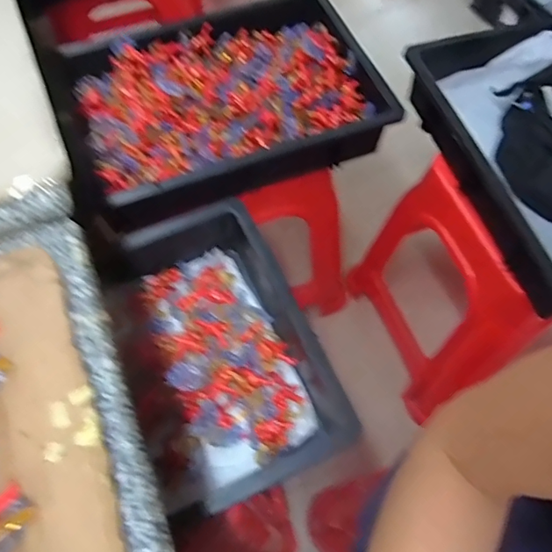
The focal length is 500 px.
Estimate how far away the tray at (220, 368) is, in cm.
56.3
